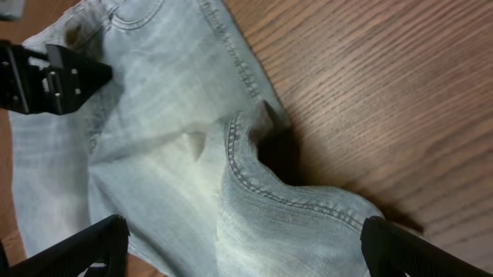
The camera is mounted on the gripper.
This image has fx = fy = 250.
Along the tool axis, the denim sits beyond the tool tip by 18.2 cm.
Relative to the jaws, the side-to-side position of the denim is 11.5 cm to the left.
